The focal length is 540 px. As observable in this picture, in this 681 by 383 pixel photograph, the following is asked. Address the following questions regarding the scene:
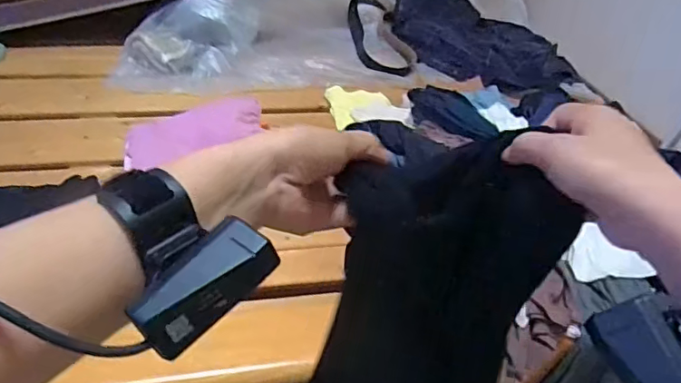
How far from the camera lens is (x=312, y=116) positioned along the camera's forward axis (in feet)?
3.861

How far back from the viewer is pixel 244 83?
126.7 centimetres

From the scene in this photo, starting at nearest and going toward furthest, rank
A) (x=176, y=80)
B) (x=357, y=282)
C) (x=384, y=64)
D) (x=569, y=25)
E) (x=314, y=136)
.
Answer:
(x=314, y=136) < (x=357, y=282) < (x=176, y=80) < (x=384, y=64) < (x=569, y=25)

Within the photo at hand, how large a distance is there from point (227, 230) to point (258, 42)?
116.4cm

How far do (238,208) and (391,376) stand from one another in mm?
517

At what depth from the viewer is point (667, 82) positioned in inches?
83.77

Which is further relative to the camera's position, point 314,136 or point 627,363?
point 314,136

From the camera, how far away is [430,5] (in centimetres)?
158.0

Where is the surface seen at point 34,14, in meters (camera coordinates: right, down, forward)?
(-0.751, -0.432, 1.288)

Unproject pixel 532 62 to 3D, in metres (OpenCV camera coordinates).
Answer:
(0.496, -0.334, 1.435)

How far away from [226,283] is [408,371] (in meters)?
0.541

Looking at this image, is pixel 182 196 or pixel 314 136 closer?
pixel 182 196

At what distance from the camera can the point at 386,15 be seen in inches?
60.13

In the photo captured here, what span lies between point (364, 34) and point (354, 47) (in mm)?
70

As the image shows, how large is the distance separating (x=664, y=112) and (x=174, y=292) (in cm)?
235.1

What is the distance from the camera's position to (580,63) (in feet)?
8.171

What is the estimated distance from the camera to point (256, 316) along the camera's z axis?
0.833 meters

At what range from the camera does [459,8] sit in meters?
1.618

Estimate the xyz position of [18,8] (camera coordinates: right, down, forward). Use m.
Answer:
(-0.779, -0.442, 1.270)

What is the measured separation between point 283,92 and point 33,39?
2.052 ft

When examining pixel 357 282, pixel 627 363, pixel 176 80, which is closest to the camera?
pixel 627 363

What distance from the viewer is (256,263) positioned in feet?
0.837

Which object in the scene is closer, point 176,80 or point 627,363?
point 627,363
